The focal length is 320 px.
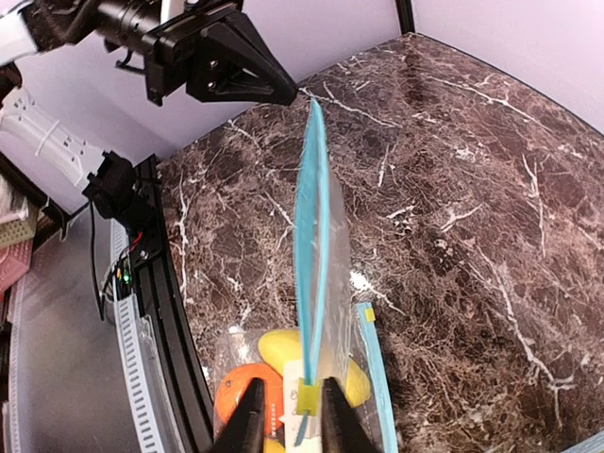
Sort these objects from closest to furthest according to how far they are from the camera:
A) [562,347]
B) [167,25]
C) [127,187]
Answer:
1. [167,25]
2. [562,347]
3. [127,187]

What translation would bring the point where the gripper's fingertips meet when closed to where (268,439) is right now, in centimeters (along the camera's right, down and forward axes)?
(-2.2, 13.4, 14.8)

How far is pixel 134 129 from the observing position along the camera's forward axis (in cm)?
64.1

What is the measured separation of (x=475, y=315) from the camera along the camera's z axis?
30.0 centimetres

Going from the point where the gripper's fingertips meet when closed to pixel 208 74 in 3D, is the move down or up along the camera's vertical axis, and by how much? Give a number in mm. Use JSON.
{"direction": "up", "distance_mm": 163}

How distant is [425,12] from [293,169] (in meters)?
0.546

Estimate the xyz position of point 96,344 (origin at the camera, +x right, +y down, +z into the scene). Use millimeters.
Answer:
(-317, 190, 433)

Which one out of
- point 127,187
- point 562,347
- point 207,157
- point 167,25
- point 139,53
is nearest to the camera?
point 167,25

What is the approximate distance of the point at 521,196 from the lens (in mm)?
353

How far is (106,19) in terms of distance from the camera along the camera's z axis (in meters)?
0.206

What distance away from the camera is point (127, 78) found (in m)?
0.561

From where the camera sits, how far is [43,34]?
0.200m

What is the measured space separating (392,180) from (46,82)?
26.73 inches

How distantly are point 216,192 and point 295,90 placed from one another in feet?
1.150

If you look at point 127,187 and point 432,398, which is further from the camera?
point 127,187

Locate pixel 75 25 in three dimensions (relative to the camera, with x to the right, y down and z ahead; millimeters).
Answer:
(-189, -175, 199)

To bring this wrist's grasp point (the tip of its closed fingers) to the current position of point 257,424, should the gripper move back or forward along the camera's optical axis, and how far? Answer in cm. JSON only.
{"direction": "back", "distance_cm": 2.2}

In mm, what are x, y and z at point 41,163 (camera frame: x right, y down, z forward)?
(-569, -144, 571)

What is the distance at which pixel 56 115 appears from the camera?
1.738 feet

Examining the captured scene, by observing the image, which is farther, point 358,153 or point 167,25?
point 358,153

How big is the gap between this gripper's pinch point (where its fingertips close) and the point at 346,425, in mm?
31

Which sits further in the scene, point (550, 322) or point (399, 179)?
point (399, 179)

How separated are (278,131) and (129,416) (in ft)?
1.738

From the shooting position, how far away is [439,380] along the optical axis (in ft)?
0.907

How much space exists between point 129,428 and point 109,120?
0.594 meters

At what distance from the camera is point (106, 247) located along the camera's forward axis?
22.05 inches

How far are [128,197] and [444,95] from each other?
573mm
